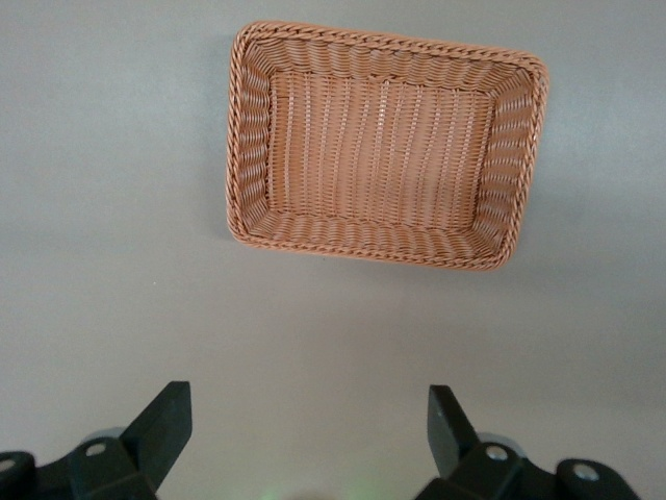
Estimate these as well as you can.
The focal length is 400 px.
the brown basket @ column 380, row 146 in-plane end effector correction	Right by 6.5 cm, then up by 16.7 cm.
